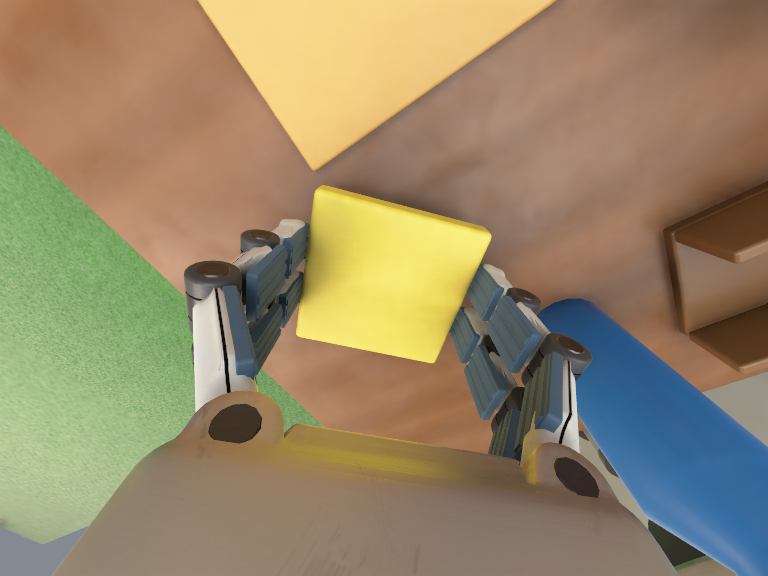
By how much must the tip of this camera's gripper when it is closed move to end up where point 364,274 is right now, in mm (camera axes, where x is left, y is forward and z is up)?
(11, 3, 10)

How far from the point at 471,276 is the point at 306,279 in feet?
0.290

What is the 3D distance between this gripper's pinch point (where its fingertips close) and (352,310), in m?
0.026

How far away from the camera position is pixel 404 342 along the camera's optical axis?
0.174 metres

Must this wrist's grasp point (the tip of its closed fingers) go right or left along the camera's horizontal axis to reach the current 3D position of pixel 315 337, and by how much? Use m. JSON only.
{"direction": "left", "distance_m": 0.042}

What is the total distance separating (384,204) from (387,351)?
0.089 metres

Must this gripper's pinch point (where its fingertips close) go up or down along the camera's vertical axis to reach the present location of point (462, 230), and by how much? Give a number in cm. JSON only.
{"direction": "up", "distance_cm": 3.1}

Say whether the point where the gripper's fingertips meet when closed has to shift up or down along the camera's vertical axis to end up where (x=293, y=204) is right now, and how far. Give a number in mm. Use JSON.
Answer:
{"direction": "up", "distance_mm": 53}

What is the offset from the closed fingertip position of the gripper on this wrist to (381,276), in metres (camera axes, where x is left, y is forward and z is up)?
(0.002, 0.004, 0.009)

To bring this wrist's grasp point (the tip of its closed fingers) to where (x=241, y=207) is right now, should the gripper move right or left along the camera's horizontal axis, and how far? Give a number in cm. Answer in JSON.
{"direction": "left", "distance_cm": 8.6}

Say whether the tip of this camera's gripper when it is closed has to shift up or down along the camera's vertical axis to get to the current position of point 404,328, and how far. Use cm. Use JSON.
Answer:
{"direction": "down", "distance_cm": 2.1}

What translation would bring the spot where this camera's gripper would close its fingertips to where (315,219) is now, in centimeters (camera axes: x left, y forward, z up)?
(3.4, -1.1, 3.6)

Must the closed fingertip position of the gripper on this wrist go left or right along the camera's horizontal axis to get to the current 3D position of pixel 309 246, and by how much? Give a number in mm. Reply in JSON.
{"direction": "left", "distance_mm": 39}

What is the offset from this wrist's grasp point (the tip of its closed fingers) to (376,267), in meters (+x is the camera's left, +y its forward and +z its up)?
(0.005, 0.001, 0.014)

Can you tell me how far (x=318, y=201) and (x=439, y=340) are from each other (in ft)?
0.343

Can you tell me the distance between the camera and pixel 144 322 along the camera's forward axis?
1172mm

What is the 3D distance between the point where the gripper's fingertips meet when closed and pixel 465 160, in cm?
8.6

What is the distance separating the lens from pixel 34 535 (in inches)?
82.21

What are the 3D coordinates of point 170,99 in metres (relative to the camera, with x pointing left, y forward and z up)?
(0.109, 0.146, 0.096)

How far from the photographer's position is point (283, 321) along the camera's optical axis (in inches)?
5.50
